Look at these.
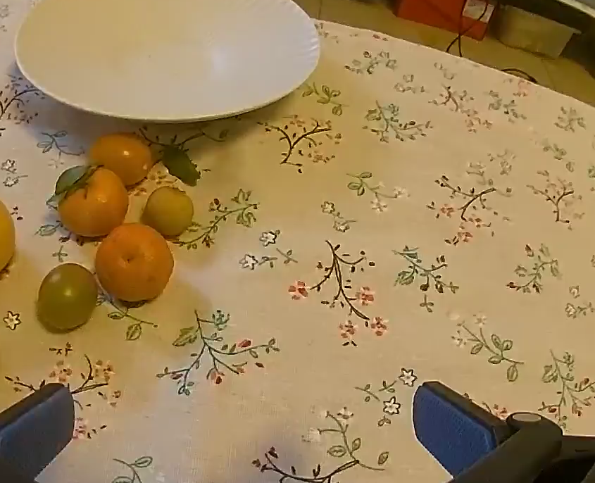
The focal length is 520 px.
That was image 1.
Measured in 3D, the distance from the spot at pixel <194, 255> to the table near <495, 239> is 7.3 inches.
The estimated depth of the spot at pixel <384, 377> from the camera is 9.7 inches.
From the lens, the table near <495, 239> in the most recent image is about 12.5 inches away.
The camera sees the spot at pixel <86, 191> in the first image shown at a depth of 9.8 inches.
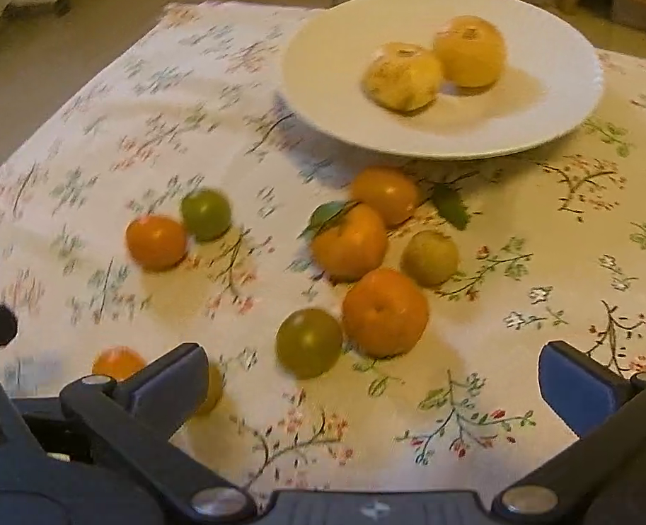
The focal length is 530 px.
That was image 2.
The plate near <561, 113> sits 10.7 inches from the camera.
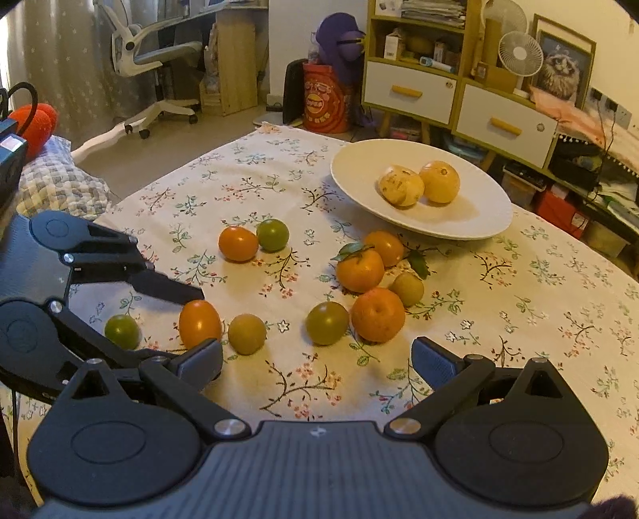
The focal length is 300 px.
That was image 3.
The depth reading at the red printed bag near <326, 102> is 47.5 inches.
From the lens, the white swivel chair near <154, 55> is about 43.7 inches away.
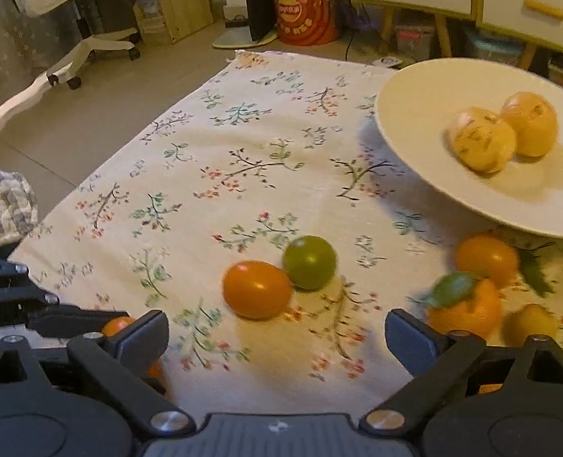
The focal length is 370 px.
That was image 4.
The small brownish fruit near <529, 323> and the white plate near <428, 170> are 4.0 inches apart.
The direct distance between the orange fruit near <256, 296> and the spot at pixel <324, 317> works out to 1.5 inches.
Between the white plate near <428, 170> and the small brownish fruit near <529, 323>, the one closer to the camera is the small brownish fruit.
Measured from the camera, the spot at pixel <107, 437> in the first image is 8.2 inches away.
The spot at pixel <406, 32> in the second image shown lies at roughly 14.4 inches from the camera.
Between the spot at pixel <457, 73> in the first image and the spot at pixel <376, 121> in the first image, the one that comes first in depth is the spot at pixel <376, 121> in the first image.
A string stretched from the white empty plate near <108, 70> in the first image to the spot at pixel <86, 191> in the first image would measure 5.2 inches.
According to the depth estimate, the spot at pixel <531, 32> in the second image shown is 13.1 inches from the camera.
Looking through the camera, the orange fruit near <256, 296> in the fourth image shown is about 7.0 inches away.
